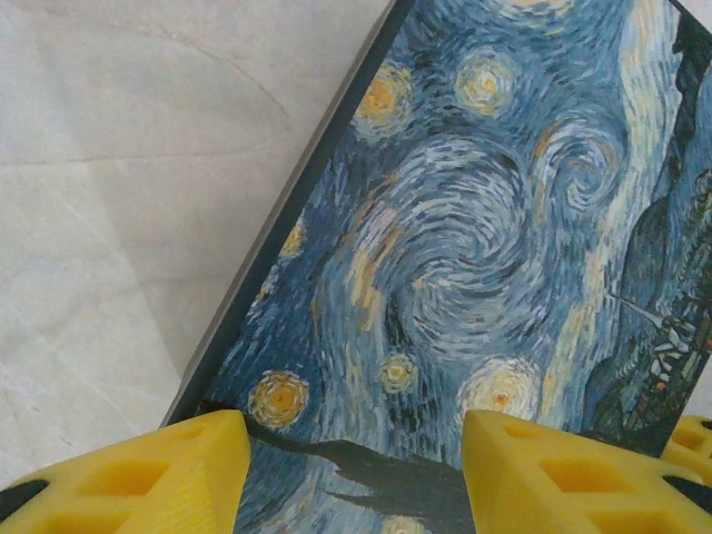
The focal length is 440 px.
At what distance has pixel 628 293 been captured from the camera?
0.383 feet

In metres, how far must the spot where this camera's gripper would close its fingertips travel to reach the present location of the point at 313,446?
0.012

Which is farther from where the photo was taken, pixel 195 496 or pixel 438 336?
pixel 438 336

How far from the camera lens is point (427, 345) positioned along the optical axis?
10.4cm

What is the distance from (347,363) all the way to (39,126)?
131 millimetres

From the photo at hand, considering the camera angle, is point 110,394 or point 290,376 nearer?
point 290,376

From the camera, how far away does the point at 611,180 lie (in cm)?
11.3

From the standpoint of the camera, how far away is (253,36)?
0.514ft

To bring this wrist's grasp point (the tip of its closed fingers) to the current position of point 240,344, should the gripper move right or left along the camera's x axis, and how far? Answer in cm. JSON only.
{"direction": "left", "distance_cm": 2.3}

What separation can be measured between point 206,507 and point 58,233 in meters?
0.119

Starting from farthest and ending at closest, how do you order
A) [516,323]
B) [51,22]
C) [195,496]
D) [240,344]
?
[51,22]
[516,323]
[240,344]
[195,496]

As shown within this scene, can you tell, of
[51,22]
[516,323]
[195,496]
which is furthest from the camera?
[51,22]

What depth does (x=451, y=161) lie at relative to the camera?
10.0 centimetres

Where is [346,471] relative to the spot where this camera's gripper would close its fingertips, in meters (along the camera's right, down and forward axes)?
(-0.002, 0.012, 0.009)

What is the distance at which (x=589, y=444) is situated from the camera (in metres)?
0.073

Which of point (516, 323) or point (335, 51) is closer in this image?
point (516, 323)

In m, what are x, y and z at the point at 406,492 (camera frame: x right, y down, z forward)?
(0.014, 0.055, 0.107)

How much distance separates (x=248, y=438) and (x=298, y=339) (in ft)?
0.078

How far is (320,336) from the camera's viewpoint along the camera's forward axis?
95 millimetres

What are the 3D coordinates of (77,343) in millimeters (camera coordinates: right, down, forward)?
(-96, 26, 152)

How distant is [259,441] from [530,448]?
55 mm

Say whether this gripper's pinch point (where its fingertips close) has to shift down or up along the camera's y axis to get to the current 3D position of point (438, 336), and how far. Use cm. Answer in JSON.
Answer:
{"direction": "up", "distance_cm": 1.9}

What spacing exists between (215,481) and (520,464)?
0.050 m

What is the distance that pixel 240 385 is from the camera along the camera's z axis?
9.0 cm

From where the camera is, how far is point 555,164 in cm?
10.8

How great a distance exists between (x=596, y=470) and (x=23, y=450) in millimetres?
176

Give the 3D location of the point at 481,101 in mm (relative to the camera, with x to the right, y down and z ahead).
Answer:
(30, -38, 100)
